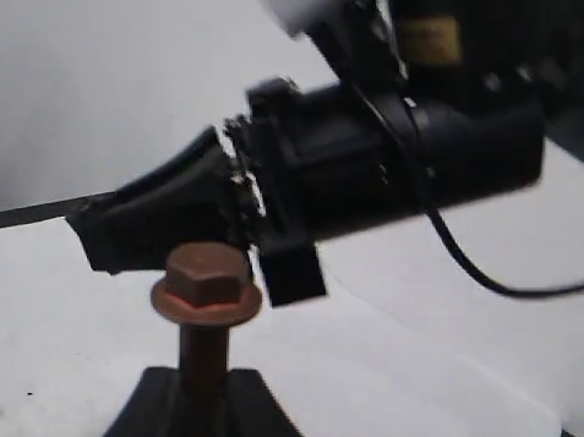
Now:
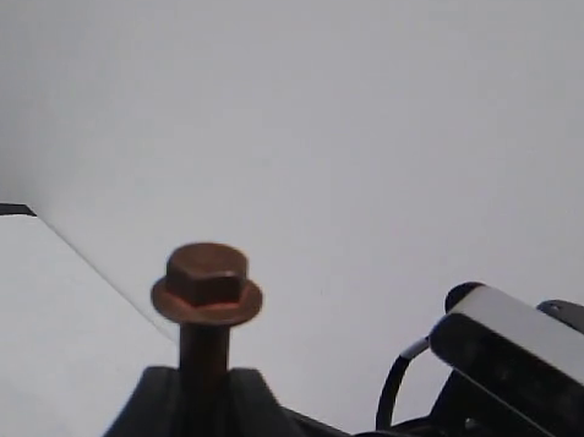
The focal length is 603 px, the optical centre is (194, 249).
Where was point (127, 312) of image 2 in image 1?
hidden
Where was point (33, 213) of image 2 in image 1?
hidden
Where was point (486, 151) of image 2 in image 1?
out of view
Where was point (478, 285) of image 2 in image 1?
moved
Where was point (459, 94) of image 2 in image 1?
out of view
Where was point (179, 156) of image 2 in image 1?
hidden
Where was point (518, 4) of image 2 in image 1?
out of view
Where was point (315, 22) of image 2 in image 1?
out of view
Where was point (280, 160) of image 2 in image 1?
hidden
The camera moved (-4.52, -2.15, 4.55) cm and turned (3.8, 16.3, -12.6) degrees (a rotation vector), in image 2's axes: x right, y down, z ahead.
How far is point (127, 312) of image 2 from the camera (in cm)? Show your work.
Match in image 1: hidden, so can't triangulate
Depth ≈ 79.9 cm
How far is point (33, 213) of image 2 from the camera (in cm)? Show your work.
Match in image 1: hidden, so can't triangulate
Depth ≈ 87.9 cm
